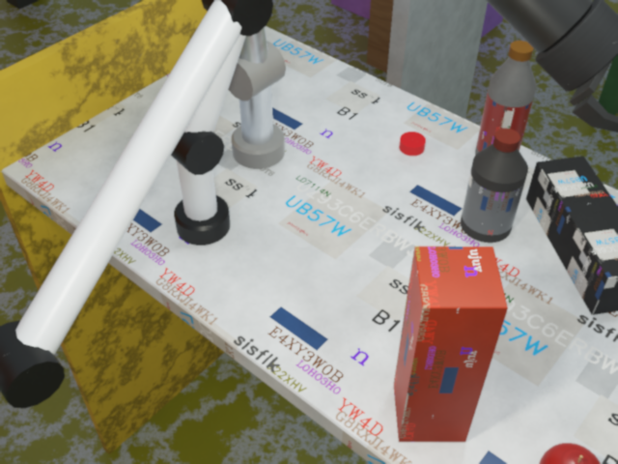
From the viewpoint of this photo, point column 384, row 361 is 84 centimetres away.
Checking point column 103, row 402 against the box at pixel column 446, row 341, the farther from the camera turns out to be point column 103, row 402.
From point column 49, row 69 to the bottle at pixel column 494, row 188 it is 64 centimetres.
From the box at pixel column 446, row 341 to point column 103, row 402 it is 111 centimetres.
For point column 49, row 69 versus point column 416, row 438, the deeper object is point column 49, row 69.
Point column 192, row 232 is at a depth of 94 centimetres.
